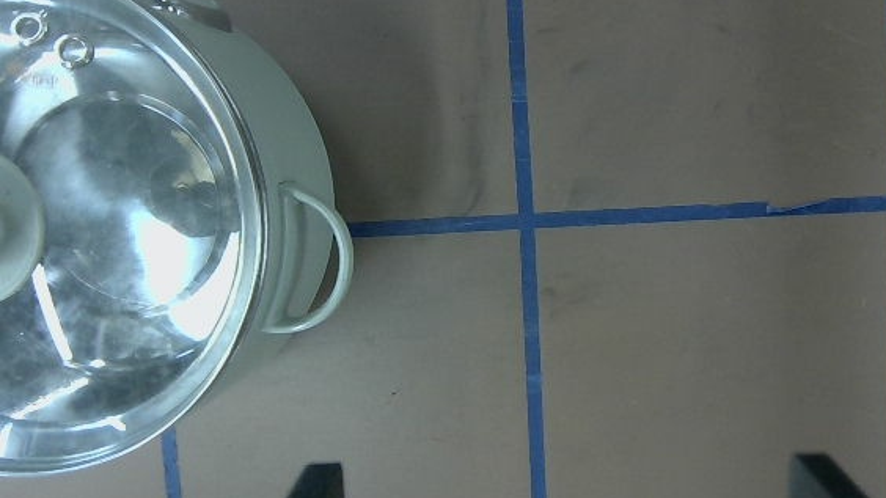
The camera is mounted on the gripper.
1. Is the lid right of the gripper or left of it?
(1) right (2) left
2
